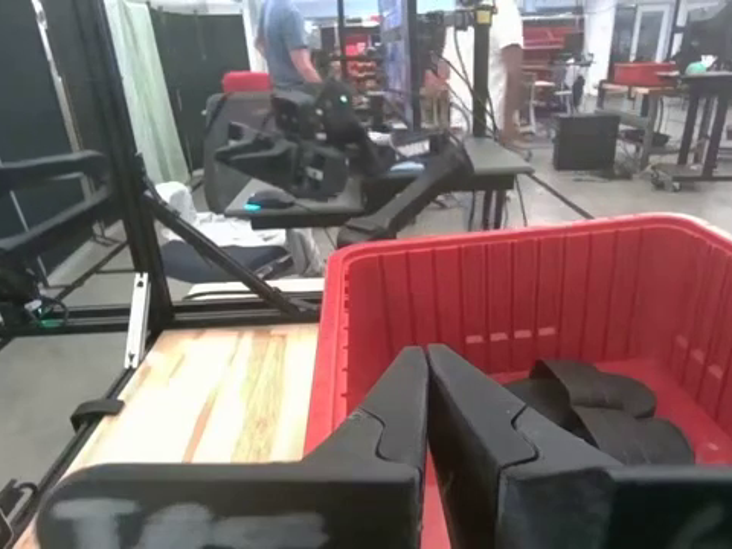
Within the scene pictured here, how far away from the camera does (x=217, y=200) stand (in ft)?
6.605

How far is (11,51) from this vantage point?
10.380 feet

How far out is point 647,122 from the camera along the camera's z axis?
462.6 centimetres

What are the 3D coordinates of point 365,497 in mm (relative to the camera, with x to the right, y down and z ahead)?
(0, 16, 36)

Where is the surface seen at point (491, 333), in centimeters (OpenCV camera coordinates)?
(16.0, 7.5, 62.5)

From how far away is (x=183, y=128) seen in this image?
15.209 ft

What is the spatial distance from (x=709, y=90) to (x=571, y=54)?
1.284m

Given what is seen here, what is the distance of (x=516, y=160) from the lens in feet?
4.342

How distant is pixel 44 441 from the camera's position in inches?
75.91

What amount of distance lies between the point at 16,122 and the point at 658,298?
3.786 m

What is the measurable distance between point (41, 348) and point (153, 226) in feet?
7.477

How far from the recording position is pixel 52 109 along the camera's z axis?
11.528 ft

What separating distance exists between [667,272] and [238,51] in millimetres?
4720

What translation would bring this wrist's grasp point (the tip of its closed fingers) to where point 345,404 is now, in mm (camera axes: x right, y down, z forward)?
(-27, 70, 230)

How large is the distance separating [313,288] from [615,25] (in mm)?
5134

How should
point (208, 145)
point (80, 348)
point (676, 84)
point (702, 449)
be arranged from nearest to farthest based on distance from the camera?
point (702, 449) → point (208, 145) → point (80, 348) → point (676, 84)

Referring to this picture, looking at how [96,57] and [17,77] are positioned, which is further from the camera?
[17,77]

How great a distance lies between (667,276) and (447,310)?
0.269 m

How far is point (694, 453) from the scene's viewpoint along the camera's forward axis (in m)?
0.490

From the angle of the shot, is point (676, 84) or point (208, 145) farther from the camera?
point (676, 84)

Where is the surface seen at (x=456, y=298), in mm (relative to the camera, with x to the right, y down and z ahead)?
(112, 29, 609)

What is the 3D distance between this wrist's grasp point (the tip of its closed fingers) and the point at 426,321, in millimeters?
513

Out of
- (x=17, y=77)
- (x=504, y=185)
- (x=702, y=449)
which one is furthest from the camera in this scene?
(x=17, y=77)

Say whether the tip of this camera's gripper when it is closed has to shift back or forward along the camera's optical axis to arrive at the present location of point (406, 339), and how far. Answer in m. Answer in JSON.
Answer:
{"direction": "forward", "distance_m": 0.513}

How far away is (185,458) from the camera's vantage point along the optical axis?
0.580 meters

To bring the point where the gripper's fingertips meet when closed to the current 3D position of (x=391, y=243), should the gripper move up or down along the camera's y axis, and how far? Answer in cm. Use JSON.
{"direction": "up", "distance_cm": 5.7}

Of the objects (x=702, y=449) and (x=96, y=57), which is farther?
(x=96, y=57)
